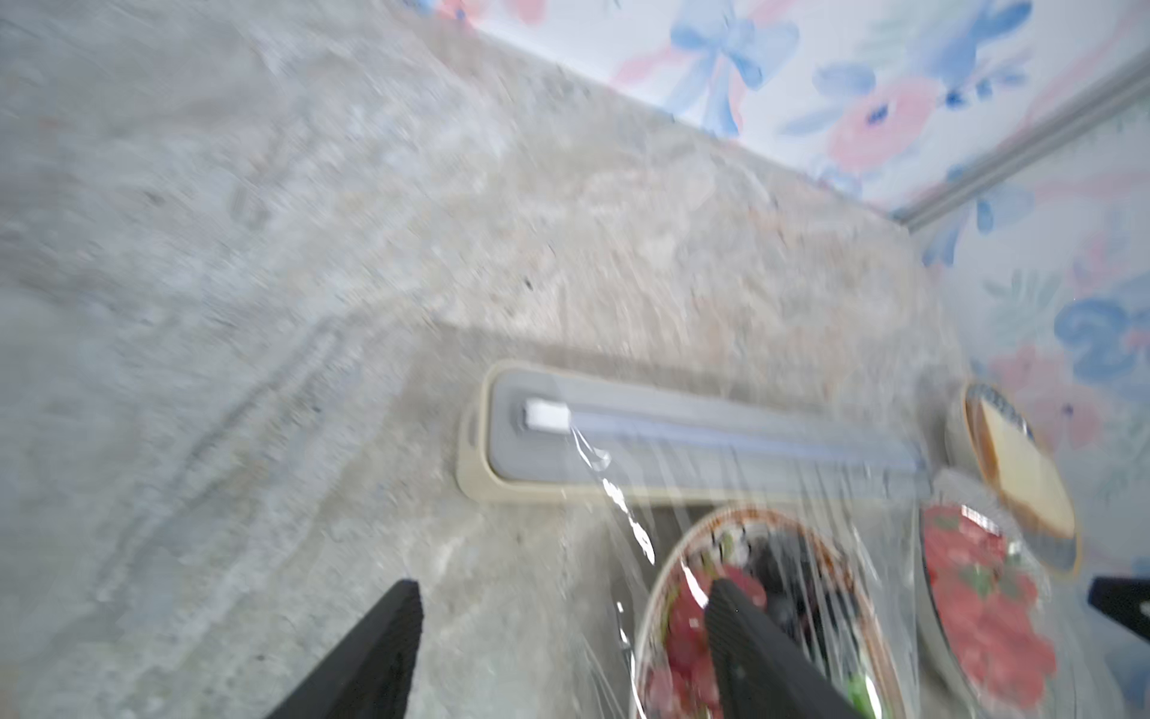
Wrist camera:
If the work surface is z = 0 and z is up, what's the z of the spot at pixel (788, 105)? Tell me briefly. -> Its height is 44 mm.
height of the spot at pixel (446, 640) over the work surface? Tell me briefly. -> Its height is 0 mm.
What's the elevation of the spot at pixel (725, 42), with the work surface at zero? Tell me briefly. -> It's 64 mm up.
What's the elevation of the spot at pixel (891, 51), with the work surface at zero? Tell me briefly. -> It's 129 mm up.
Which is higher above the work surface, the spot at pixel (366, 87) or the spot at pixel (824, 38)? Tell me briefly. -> The spot at pixel (824, 38) is higher.
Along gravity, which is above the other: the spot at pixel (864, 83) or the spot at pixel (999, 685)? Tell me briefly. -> It's the spot at pixel (864, 83).
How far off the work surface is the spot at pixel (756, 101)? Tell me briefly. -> Its height is 33 mm.
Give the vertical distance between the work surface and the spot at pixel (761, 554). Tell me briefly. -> Its height is 34 mm.
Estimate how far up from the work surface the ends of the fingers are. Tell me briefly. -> The drop is 124 mm.
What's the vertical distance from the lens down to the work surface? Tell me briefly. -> The camera is at 221 mm.
